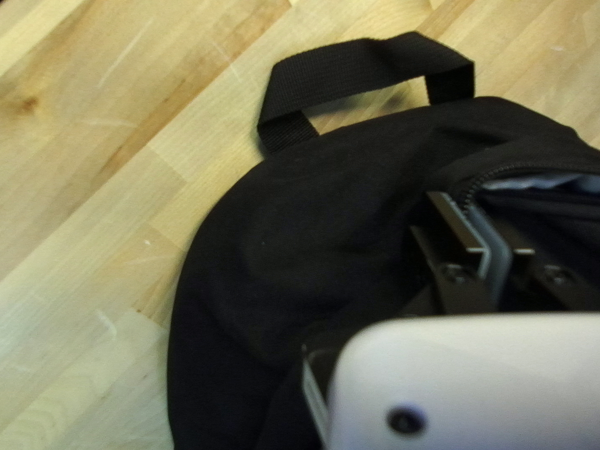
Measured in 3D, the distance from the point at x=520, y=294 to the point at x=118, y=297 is 183 mm.
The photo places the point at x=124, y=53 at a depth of 178 mm.
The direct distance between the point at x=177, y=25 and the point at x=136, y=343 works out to 163 mm.
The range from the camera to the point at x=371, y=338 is 79 mm.
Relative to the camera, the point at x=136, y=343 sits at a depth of 238 mm.
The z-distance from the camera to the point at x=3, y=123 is 167 mm.
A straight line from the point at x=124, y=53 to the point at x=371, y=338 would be 159 mm long.
